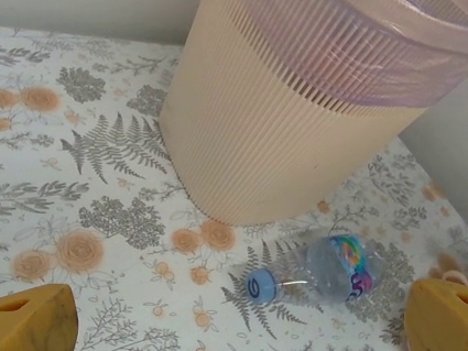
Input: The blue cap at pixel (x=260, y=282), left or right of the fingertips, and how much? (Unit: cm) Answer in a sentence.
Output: The arm's lateral step to align the jaws with the blue cap at pixel (x=260, y=282) is 2.2 cm to the right.
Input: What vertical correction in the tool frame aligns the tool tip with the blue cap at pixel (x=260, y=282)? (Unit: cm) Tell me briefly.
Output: It's 22.6 cm down in the gripper's frame.
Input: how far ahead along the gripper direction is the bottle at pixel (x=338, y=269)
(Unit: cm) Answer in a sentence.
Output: Along the gripper's pointing direction, the bottle at pixel (x=338, y=269) lies ahead of the fingertips by 28.5 cm.
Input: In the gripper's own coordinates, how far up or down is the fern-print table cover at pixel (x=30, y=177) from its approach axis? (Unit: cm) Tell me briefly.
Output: Shift 13.9 cm down.
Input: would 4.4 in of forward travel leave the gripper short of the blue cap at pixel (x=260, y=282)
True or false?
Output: true
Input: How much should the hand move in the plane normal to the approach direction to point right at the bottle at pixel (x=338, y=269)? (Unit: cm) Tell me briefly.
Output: Shift 10.7 cm to the right and 24.3 cm down.
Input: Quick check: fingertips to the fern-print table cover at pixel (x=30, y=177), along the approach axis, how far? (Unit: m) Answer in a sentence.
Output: The fern-print table cover at pixel (x=30, y=177) lies ahead of the gripper tips, along the gripper axis, by 0.292 m.
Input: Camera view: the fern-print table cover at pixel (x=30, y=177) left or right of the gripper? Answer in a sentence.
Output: To center on the fern-print table cover at pixel (x=30, y=177), the arm must translate left.
